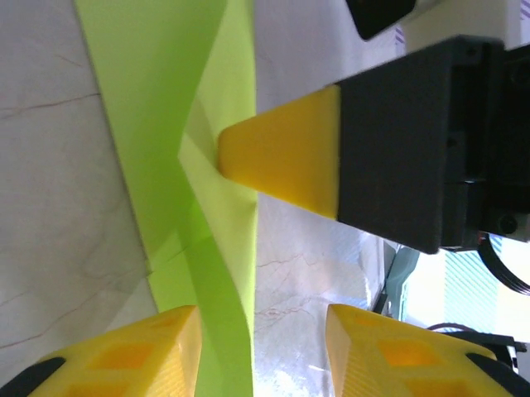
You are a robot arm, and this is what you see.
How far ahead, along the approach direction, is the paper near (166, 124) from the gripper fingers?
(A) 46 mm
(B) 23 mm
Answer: (A) 46 mm
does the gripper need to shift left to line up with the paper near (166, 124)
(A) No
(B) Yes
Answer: (B) Yes
